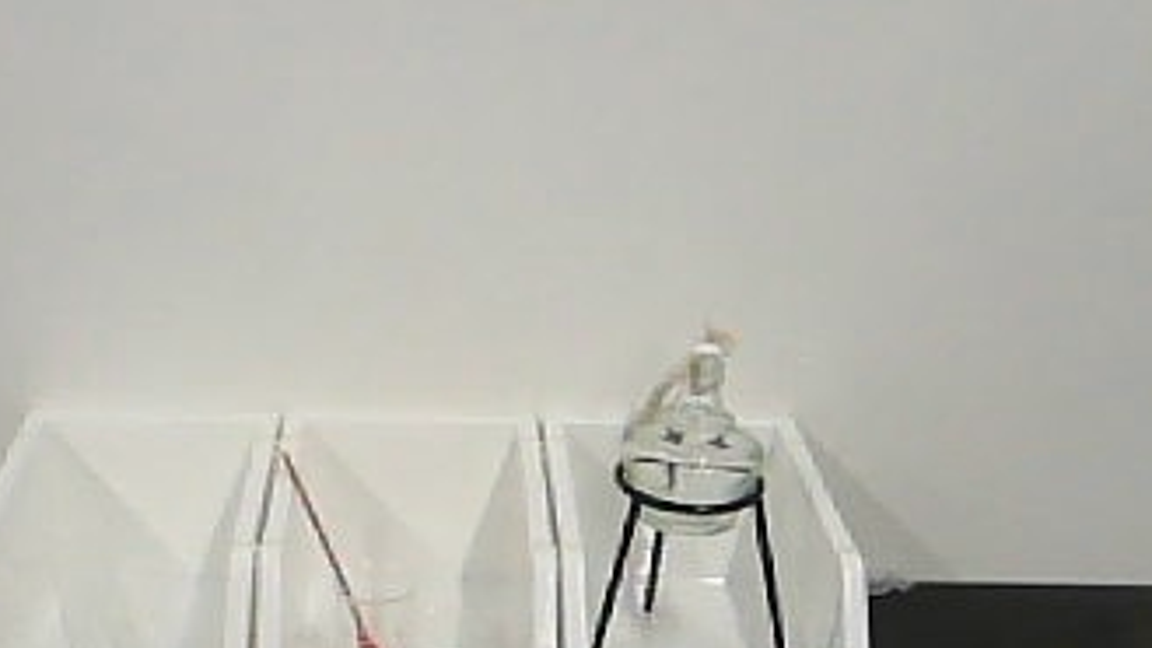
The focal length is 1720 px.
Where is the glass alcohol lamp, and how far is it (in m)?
(702, 467), 0.947 m
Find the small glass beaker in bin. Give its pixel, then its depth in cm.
(379, 604), 104.4 cm
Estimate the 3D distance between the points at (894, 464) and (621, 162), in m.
0.255
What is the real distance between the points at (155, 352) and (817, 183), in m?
0.402
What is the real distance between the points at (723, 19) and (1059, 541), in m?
0.401
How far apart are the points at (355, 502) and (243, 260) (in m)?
0.165
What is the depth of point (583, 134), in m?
0.982
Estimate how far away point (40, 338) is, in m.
1.036
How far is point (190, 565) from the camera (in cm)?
108.4
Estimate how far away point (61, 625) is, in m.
1.029
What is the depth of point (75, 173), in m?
0.994
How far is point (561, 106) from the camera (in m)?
0.973
